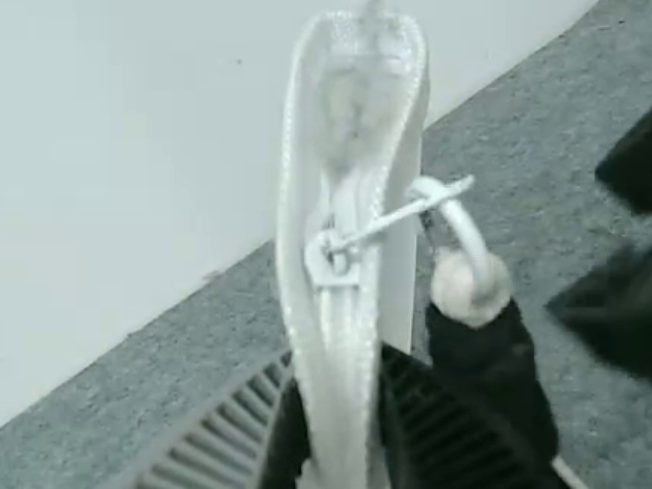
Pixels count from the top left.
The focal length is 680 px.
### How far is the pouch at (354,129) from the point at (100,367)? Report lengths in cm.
35.1 cm

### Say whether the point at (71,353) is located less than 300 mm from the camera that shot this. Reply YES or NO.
NO

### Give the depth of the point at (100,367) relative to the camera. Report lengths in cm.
44.0 cm

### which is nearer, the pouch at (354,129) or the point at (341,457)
the point at (341,457)

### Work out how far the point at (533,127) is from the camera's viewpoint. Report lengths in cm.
46.1 cm

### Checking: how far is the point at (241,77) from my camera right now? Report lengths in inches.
19.5 in

